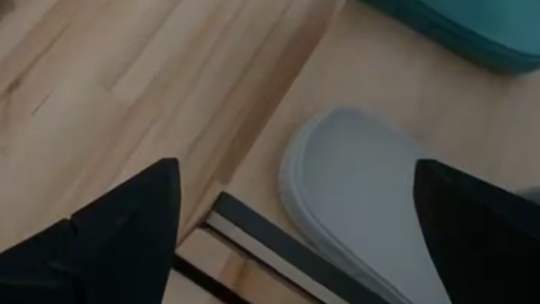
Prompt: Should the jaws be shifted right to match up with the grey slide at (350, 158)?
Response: Yep

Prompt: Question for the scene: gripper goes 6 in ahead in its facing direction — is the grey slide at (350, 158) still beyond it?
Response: Nope

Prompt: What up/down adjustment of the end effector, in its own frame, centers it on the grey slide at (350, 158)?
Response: Down: 2.3 in

